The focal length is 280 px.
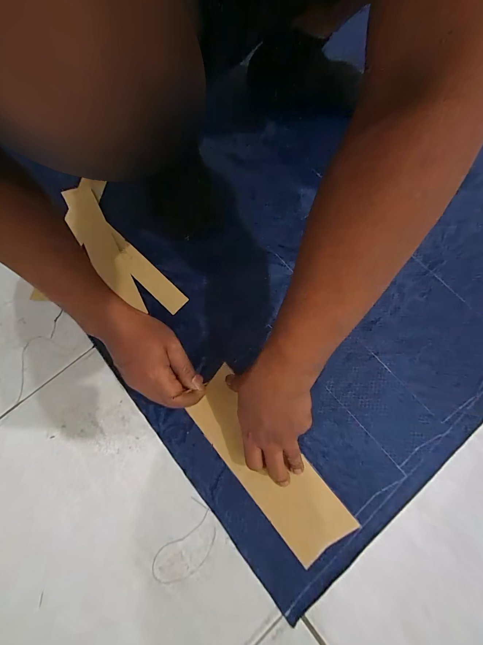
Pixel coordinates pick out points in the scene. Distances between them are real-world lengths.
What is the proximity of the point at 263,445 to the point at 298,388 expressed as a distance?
0.093 meters

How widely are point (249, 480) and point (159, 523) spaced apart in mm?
120

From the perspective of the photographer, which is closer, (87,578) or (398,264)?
(398,264)

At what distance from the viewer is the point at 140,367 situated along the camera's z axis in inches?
11.30

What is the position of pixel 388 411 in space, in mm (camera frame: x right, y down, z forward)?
(194, 117, 363)

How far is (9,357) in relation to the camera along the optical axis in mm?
393

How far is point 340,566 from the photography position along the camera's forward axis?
1.053 ft

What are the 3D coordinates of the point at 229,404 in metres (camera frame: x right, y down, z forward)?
(-0.016, 0.110, 0.370)

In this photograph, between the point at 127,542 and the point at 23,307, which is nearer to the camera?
the point at 127,542

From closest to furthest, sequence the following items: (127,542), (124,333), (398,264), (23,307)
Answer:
(398,264)
(124,333)
(127,542)
(23,307)

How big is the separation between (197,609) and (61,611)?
0.513ft

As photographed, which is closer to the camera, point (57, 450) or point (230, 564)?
point (230, 564)

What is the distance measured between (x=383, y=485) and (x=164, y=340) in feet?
1.050

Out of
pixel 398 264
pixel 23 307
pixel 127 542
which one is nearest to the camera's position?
pixel 398 264

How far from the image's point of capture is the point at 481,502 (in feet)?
1.139

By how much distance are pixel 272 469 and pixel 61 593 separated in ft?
0.935

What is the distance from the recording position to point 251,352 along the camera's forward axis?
1.273 feet

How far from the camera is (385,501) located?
1.089 ft

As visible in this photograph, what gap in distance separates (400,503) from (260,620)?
208mm

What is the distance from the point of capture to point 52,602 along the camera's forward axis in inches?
12.42

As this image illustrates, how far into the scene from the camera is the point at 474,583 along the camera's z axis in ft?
1.032

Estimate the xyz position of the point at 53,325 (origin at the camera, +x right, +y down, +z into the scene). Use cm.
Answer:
(-27.6, 0.4, 40.3)

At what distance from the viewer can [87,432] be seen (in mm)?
363
